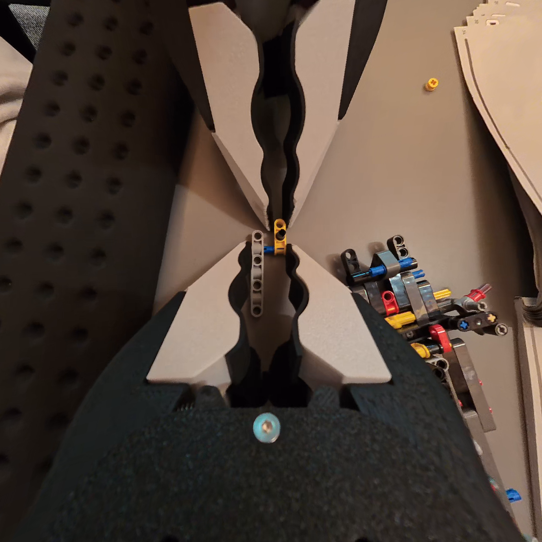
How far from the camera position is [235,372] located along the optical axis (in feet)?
0.239

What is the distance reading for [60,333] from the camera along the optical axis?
0.122m

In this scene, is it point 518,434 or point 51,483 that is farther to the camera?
point 518,434

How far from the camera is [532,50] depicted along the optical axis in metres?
0.181

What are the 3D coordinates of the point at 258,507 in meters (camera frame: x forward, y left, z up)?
(0.039, 0.002, -0.041)

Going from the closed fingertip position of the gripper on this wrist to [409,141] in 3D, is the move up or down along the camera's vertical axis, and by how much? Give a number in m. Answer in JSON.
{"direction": "up", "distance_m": 0.081}

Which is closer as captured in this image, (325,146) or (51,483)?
(51,483)

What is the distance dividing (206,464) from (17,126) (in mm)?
208

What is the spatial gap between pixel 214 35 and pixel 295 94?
0.040 meters

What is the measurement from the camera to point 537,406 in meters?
0.143

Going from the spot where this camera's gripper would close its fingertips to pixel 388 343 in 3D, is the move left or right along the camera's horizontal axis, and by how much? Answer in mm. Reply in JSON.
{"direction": "right", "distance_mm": 38}

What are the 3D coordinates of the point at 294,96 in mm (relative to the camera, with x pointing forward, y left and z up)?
(112, -12, 85)

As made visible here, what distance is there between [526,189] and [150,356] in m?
0.223

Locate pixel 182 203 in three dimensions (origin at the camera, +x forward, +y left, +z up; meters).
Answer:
(0.156, 0.061, 0.046)

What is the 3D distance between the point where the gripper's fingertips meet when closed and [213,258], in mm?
38

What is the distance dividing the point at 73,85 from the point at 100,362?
16.7 centimetres

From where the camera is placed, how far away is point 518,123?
170 millimetres

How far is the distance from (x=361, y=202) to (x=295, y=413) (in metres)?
0.149

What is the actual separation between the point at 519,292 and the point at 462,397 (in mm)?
85

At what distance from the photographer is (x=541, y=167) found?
0.156m

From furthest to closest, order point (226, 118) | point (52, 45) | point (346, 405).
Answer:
point (52, 45) → point (226, 118) → point (346, 405)

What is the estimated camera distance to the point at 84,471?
0.047 meters

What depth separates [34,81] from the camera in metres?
0.141

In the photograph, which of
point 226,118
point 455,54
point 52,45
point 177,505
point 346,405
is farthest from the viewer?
point 455,54

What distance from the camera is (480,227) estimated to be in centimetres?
16.3

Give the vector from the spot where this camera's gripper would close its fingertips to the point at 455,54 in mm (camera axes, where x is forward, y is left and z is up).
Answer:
(28, -147, 157)

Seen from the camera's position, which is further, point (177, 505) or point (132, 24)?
point (132, 24)
